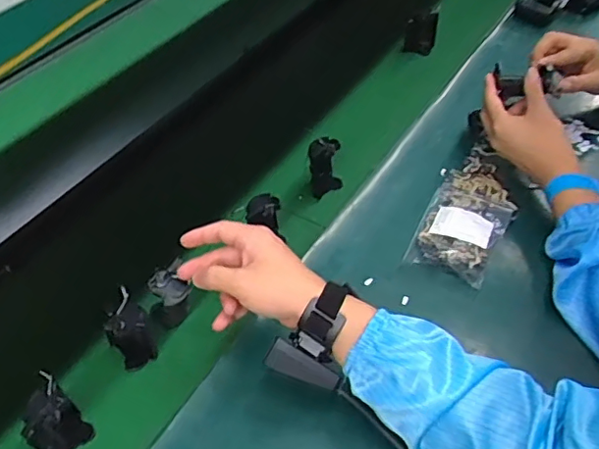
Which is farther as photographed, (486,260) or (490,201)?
(490,201)

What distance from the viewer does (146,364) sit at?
592 mm

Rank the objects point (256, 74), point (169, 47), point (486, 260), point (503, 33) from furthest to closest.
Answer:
1. point (256, 74)
2. point (169, 47)
3. point (503, 33)
4. point (486, 260)

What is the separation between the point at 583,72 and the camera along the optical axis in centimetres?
73.0

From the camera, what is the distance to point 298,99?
151.0cm

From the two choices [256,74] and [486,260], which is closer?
[486,260]

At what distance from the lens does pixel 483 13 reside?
107.1 centimetres

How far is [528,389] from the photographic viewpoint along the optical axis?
463 millimetres

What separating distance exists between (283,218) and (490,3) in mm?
653

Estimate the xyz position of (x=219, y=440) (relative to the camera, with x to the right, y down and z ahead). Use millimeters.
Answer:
(-76, 205, 541)

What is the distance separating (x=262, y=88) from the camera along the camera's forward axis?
1.452 m

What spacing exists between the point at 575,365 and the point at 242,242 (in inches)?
13.96

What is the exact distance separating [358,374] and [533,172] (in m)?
0.374

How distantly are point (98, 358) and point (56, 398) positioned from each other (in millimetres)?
94

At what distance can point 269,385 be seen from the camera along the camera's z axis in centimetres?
56.8

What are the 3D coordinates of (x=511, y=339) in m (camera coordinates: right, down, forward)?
(0.225, 0.123, 0.607)

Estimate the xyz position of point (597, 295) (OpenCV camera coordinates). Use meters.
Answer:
(0.292, 0.070, 0.560)

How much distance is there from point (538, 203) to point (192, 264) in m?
0.437

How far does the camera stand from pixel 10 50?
904 millimetres

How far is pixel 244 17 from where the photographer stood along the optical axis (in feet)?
3.910

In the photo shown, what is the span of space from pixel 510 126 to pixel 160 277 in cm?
43.8

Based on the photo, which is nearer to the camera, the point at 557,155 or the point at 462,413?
the point at 462,413

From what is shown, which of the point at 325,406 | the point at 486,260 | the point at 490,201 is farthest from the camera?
the point at 490,201
